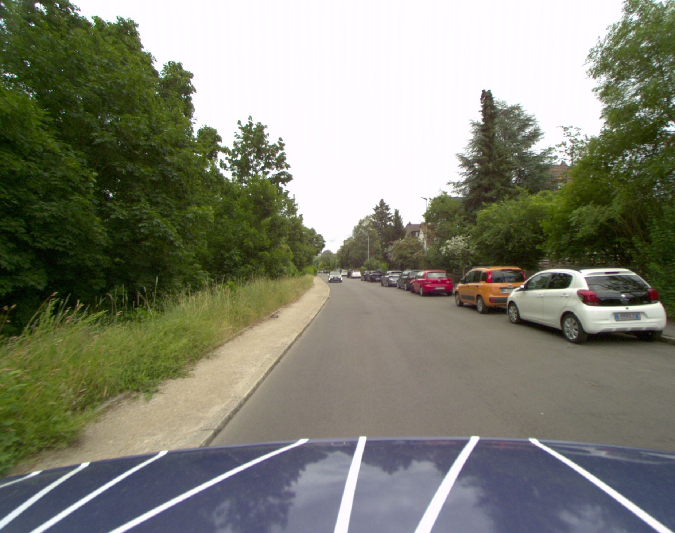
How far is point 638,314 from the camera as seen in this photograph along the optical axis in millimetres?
5569

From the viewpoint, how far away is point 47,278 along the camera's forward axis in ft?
29.1

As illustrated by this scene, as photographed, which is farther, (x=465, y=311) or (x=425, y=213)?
(x=425, y=213)

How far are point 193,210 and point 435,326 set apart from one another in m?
9.22

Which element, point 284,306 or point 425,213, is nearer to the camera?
point 284,306

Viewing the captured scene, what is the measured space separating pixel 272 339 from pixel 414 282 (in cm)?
1387

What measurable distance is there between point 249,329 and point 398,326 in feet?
13.3

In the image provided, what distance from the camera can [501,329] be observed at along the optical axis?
8313 mm

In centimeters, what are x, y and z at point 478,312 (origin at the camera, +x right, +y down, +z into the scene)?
(465, 152, 1050)

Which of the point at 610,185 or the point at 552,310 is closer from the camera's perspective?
the point at 552,310

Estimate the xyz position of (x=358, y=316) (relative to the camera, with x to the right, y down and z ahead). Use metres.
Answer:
(0.81, 1.78, 11.75)

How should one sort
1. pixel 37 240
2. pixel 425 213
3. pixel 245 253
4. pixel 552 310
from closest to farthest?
pixel 552 310, pixel 37 240, pixel 245 253, pixel 425 213

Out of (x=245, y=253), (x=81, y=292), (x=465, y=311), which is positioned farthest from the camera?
(x=245, y=253)

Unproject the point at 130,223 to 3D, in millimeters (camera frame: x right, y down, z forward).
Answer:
(-5906, -1223, 10139)

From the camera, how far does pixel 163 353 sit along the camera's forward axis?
16.8 feet

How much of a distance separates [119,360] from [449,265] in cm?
2320

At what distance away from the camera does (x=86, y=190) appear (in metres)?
8.99

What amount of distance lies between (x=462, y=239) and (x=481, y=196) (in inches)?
216

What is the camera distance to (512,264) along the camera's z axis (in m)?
17.0

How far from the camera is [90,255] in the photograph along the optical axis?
34.0 feet

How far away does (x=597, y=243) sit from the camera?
11.3 meters

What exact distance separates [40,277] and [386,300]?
13.0 metres

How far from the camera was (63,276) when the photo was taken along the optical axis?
915cm
